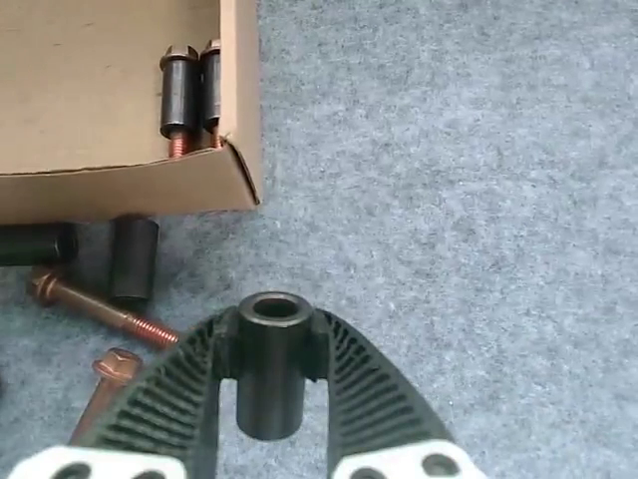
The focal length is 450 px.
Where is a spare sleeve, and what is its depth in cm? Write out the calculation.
Location: (133, 261)
Opposite edges: (130, 308), (136, 216)
Size in pixels = sqrt((136 - 130)^2 + (308 - 216)^2) = 92 px
Real size: about 4.0 cm
Depth = focal length * real size / size in pixels = 450 * 4.0 / 92 = 19.6 cm
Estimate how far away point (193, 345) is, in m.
0.108
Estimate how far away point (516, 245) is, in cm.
20.2
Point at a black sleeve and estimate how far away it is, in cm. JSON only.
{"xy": [268, 394], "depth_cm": 11.7}
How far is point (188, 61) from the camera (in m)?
0.207
